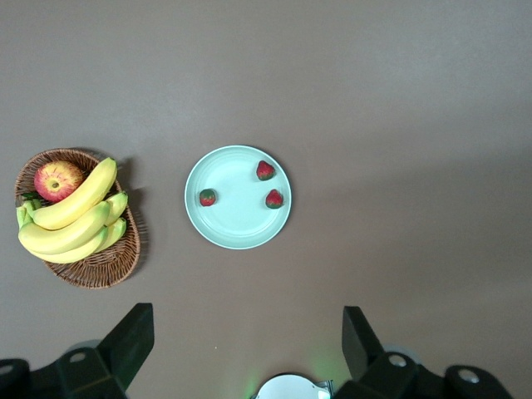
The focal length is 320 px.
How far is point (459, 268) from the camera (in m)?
0.657
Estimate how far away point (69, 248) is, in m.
0.542
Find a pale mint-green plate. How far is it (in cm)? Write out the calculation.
Position in the image: (238, 222)
Opposite edges: (184, 197), (291, 197)
Size in pixels = 291 - 184 = 107 px
Actual size ≈ 19.8 cm
Depth = focal length · actual size / size in pixels = 320 · 19.8 / 107 = 59.2 cm
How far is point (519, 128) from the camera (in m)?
0.594
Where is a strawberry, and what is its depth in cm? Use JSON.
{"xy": [264, 169], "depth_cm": 58.3}
